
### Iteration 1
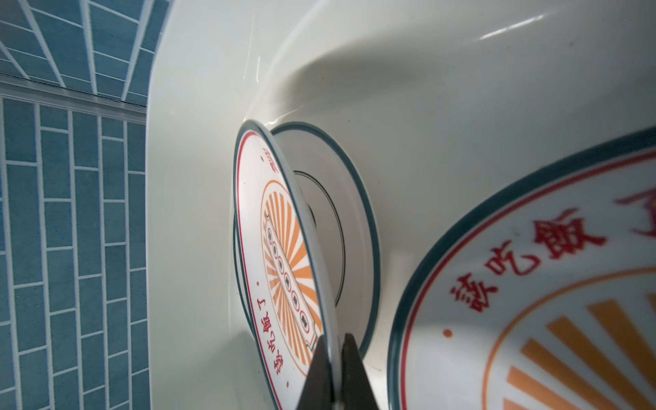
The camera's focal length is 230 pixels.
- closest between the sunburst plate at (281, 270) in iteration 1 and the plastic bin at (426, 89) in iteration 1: plastic bin

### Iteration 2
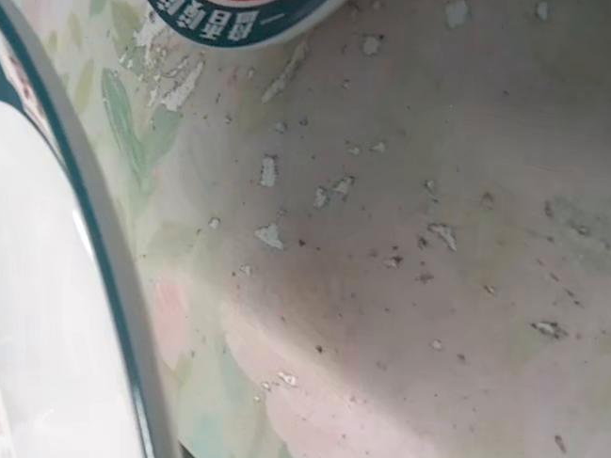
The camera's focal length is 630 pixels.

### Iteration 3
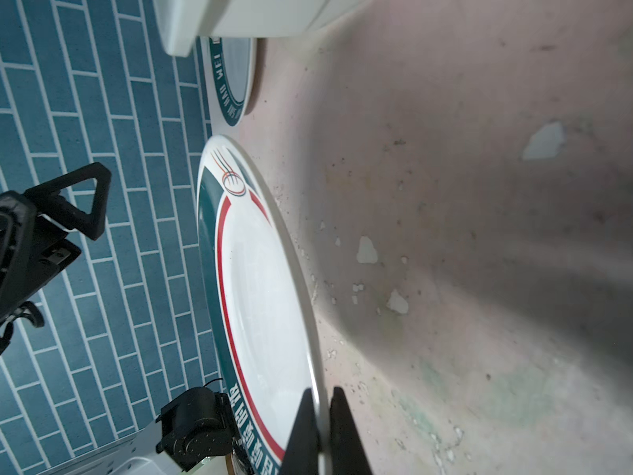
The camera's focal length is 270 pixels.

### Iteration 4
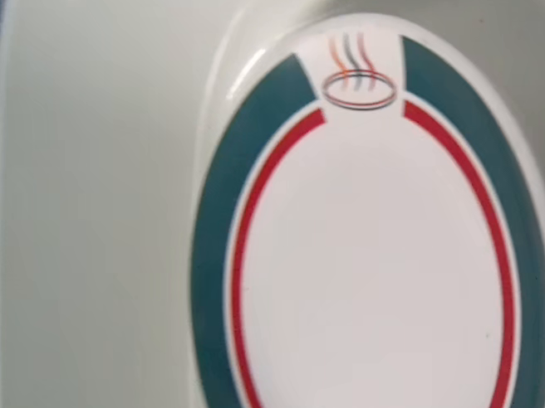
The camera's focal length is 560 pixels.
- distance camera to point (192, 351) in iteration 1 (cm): 24.9
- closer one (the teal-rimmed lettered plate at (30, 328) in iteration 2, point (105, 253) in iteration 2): point (105, 253) in iteration 2

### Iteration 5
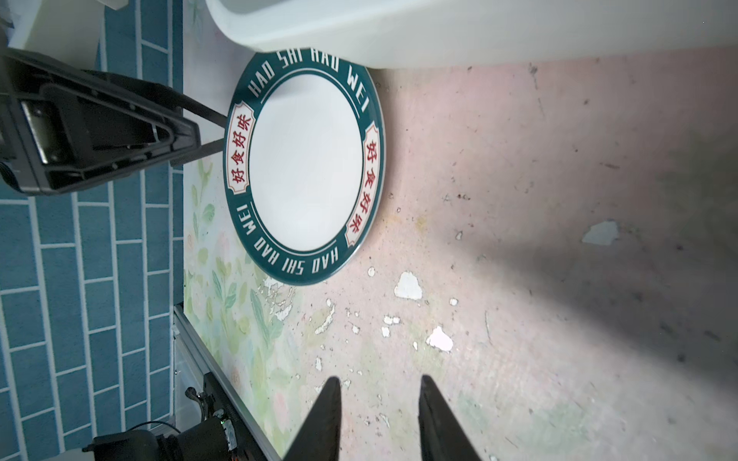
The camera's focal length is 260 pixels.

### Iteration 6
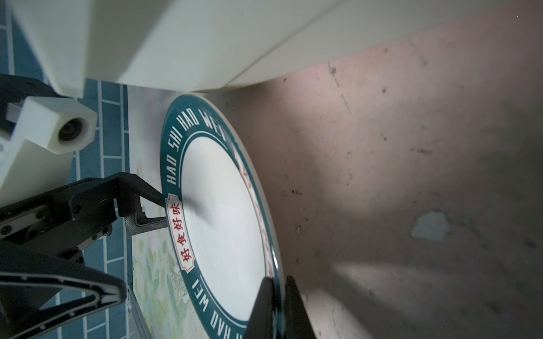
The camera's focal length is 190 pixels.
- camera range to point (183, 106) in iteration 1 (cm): 18.0
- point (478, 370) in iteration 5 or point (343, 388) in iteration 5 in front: point (478, 370) in iteration 5
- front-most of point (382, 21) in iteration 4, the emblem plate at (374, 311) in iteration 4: point (382, 21) in iteration 4
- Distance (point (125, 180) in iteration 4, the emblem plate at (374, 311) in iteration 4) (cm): 12.6
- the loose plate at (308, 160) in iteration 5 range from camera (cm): 20.8
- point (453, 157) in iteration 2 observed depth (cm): 20.5
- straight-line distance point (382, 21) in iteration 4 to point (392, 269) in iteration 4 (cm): 7.5
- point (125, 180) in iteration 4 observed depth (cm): 27.1
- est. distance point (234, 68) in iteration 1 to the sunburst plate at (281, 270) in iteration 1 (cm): 13.0
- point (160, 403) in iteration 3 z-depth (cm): 65.3
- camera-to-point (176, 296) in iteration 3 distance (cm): 62.1
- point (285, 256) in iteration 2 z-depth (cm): 25.5
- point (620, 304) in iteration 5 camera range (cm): 10.5
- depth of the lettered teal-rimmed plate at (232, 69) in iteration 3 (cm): 33.4
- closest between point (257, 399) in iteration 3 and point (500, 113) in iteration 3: point (500, 113) in iteration 3
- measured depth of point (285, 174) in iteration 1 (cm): 9.2
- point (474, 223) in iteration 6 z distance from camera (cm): 6.1
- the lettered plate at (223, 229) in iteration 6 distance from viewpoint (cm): 14.9
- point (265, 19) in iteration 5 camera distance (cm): 9.1
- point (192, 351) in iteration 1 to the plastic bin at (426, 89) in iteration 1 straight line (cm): 30.8
